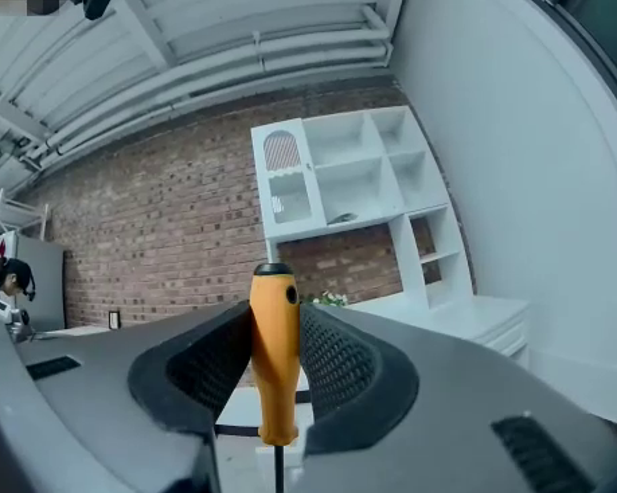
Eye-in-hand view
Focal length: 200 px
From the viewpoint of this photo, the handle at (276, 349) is 10.8 cm away.
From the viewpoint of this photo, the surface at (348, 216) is 106.9 cm away.
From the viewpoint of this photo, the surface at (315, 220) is 96.3 cm away.
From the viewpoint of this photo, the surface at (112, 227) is 123.9 cm away.
